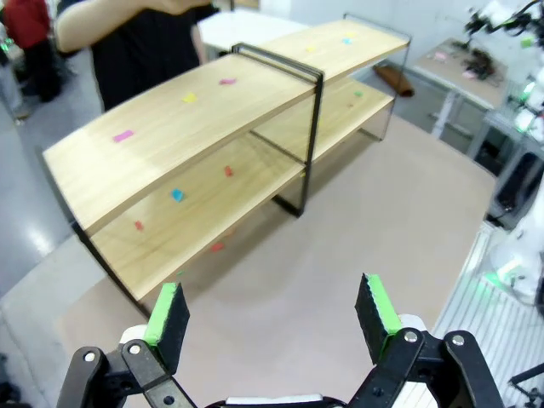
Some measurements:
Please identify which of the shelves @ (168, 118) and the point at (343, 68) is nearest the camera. The shelves @ (168, 118)
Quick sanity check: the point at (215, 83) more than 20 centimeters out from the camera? Yes
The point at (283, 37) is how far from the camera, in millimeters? 605 millimeters
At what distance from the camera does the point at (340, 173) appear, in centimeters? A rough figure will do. 83 centimeters
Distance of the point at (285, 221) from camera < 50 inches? Yes
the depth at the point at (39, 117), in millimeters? 2562 millimeters
